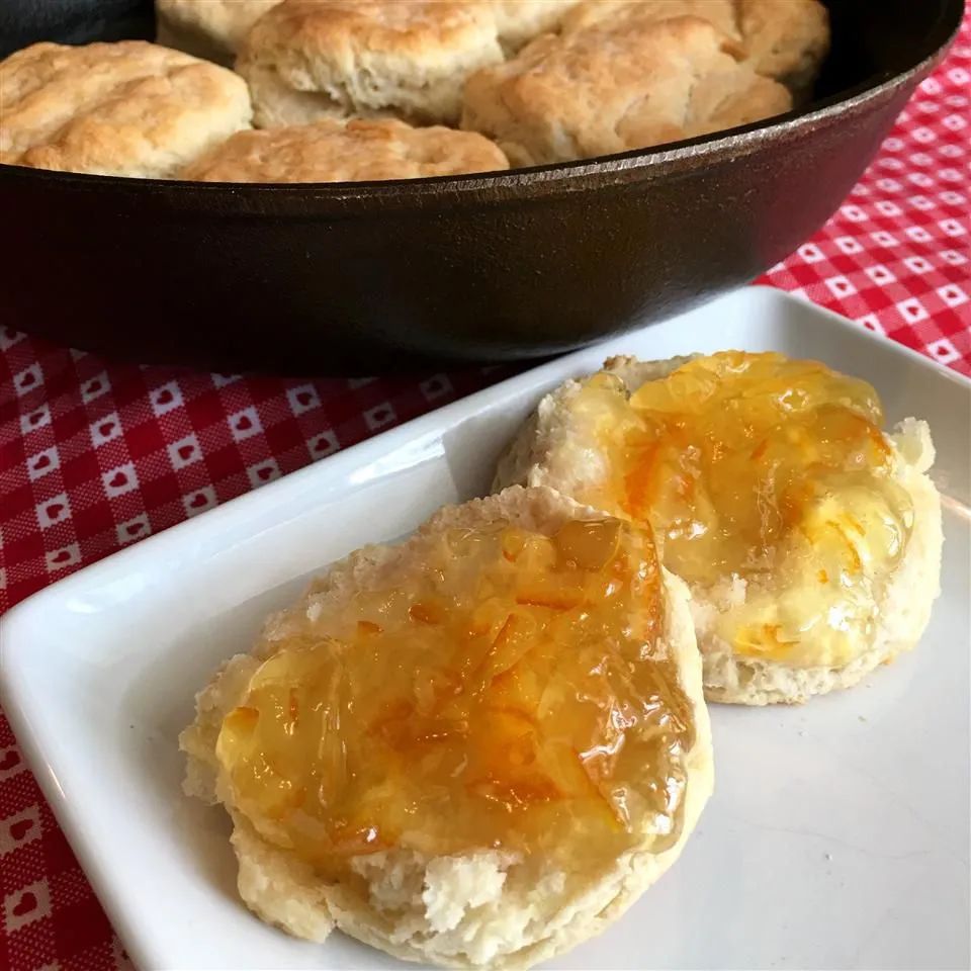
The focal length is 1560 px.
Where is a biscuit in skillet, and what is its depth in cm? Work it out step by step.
Location: (346, 152)
Edges: (182, 170), (498, 149)
Span in pixels = √((498 - 182)² + (170 - 149)²) = 317 px
Real span ≈ 5.8 cm
Depth = focal length · real span / span in pixels = 1560 · 5.8 / 317 = 28.5 cm
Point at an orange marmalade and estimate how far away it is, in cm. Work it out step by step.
Location: (471, 704)
Edges: (221, 761), (670, 659)
Span in pixels = √((670 - 221)² + (761 - 659)²) = 460 px
Real span ≈ 6.6 cm
Depth = focal length · real span / span in pixels = 1560 · 6.6 / 460 = 22.4 cm
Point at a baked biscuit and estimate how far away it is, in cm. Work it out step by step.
Location: (757, 510)
Edges: (568, 382), (927, 622)
Span in pixels = √((927 - 568)² + (622 - 382)²) = 432 px
Real span ≈ 7.2 cm
Depth = focal length · real span / span in pixels = 1560 · 7.2 / 432 = 26.0 cm
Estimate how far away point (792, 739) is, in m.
0.254
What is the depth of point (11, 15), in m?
0.346
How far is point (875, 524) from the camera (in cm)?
25.9
